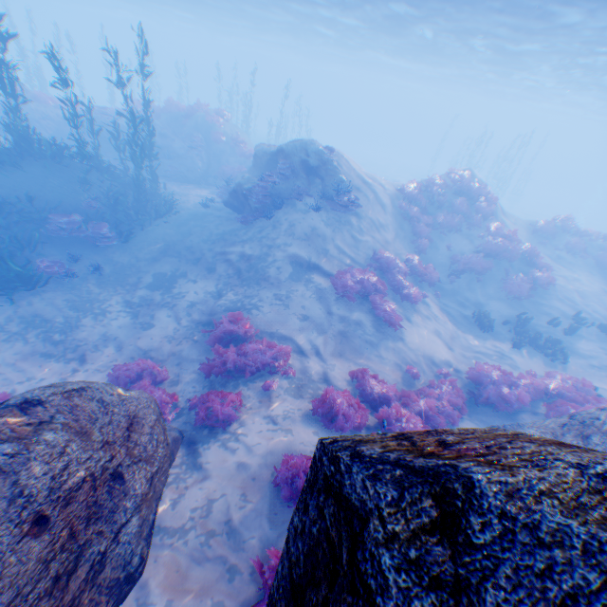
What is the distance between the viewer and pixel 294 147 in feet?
48.3

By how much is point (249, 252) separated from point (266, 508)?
970cm

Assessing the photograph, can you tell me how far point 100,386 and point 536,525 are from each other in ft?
16.9

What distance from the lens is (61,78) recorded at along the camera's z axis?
11.5 meters

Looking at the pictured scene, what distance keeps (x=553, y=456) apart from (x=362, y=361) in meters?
8.61

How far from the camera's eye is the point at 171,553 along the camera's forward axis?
15.3ft

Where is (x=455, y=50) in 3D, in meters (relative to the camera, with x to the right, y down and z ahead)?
(14.30, -23.75, 28.52)

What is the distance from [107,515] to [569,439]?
749cm

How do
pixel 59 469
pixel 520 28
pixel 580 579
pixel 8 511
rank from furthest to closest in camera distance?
pixel 520 28 → pixel 59 469 → pixel 8 511 → pixel 580 579

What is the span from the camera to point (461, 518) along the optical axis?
4.16 feet

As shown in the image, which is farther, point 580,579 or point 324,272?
point 324,272

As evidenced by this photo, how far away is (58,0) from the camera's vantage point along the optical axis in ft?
186

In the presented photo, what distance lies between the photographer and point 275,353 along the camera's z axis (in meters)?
9.07

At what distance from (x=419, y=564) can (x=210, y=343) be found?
29.7ft

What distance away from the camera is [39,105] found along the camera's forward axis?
2050 cm

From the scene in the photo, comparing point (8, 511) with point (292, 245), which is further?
point (292, 245)

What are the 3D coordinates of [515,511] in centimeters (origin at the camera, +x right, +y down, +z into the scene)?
(88, 87, 126)

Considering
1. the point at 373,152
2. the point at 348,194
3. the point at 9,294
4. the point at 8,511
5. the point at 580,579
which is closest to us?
the point at 580,579

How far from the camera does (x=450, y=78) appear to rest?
44094 mm

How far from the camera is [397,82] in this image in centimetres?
6278

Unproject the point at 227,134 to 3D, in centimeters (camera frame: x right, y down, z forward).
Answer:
(-594, -1316, 2359)

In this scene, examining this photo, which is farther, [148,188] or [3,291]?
[148,188]

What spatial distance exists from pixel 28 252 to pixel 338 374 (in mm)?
12741
